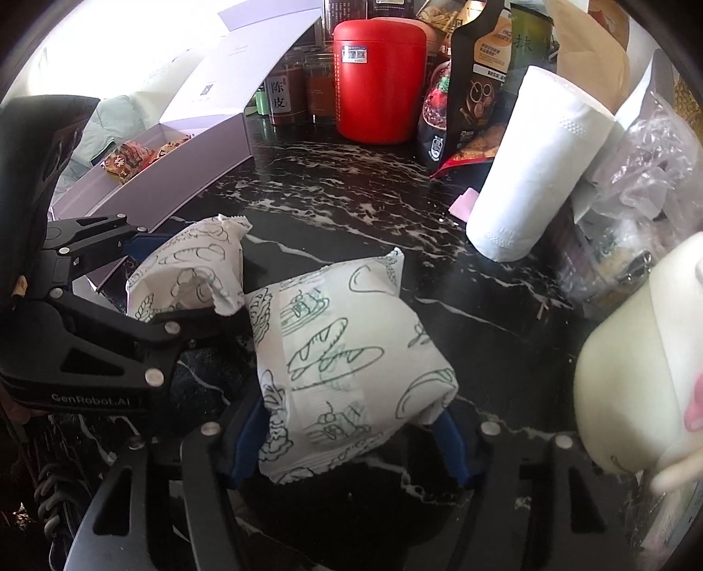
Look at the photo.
From the lens, the spot at x=414, y=254 is about one hundred seventy-four millimetres away.
The z-distance from the camera to the spot at x=258, y=100 is three hundred thirty-eight millimetres.
In this photo, of the spot at x=244, y=225 and the spot at x=251, y=389, the one closer to the camera is the spot at x=251, y=389.
The depth of the spot at x=201, y=179 is two hundred twenty-three millimetres.
